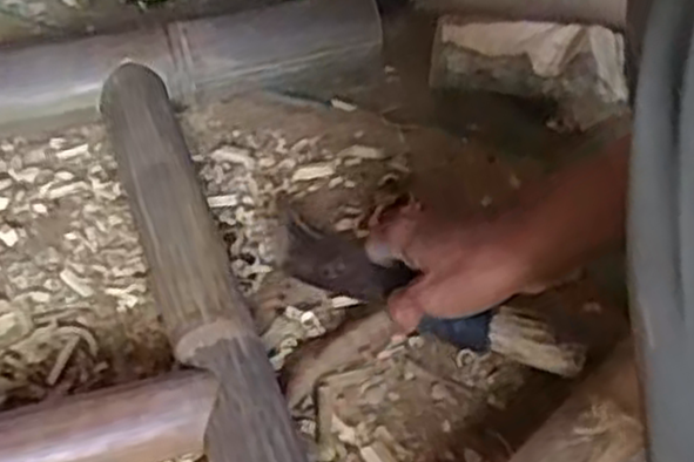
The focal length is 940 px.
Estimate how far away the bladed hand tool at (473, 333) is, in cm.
63.7
